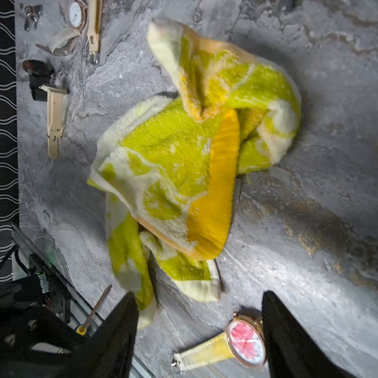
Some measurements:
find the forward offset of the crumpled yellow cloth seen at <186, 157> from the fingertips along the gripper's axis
8.2 cm

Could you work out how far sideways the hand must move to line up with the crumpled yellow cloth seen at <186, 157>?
1.2 cm left

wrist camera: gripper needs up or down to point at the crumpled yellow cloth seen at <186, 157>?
up

